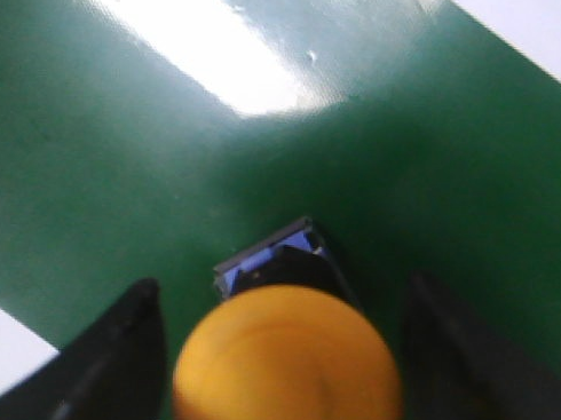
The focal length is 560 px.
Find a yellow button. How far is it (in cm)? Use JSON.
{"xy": [286, 372], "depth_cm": 9.2}
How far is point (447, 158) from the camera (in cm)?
16.3
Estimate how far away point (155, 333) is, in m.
0.119
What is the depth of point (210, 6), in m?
0.162
